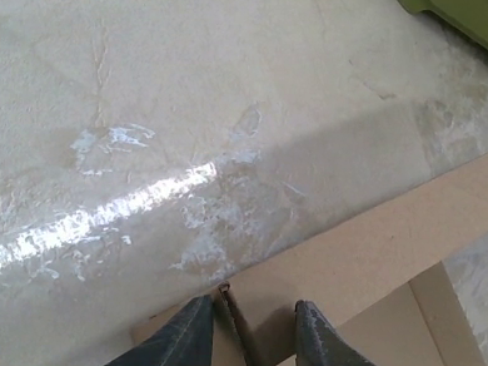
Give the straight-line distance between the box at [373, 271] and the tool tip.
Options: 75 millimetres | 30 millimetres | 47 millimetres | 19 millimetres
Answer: 47 millimetres
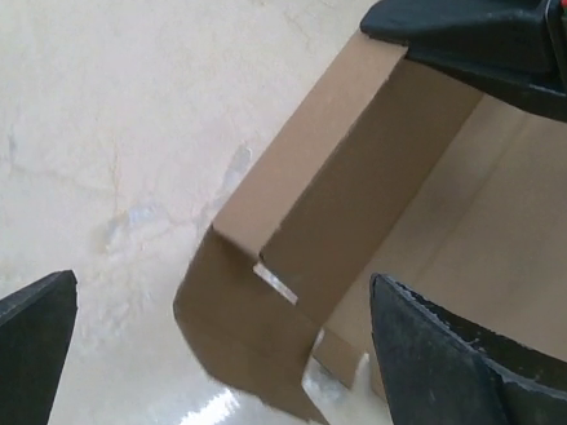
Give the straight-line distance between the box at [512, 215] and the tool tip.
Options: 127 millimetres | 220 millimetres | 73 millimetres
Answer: 220 millimetres
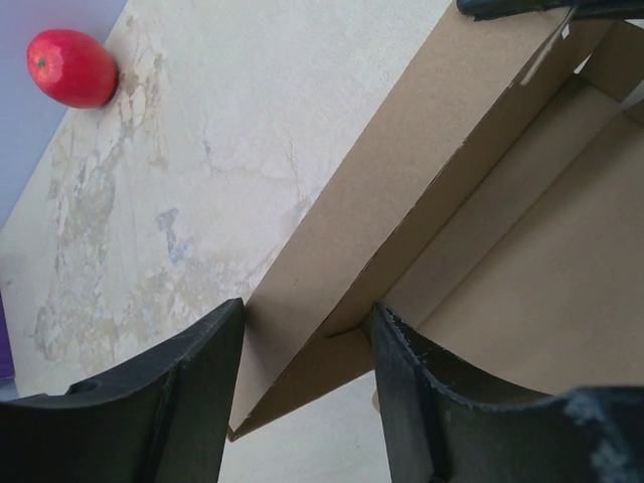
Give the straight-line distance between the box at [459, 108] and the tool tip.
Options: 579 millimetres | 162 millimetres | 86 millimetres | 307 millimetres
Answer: 86 millimetres
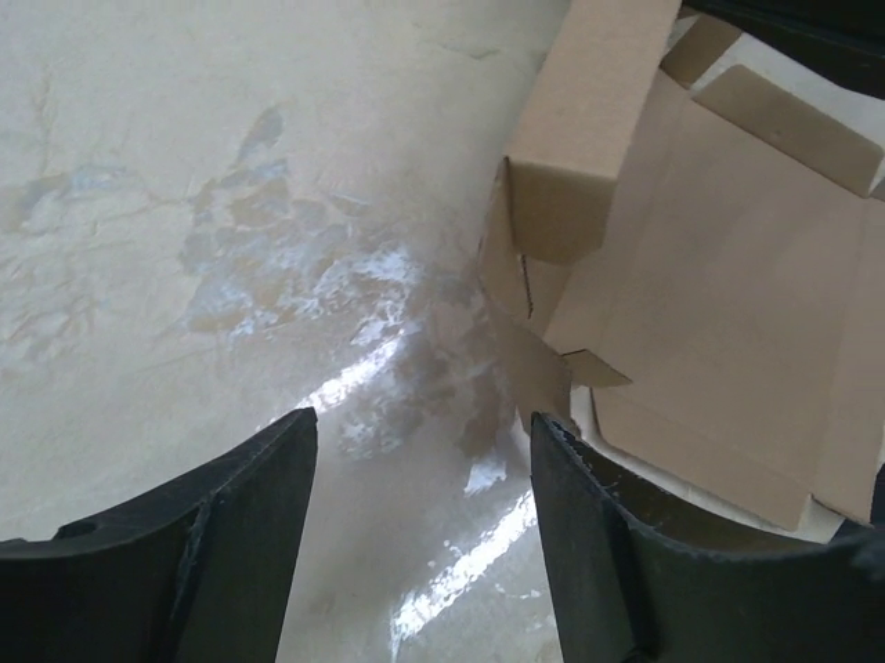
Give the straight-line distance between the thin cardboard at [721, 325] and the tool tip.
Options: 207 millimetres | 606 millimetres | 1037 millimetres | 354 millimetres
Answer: 207 millimetres
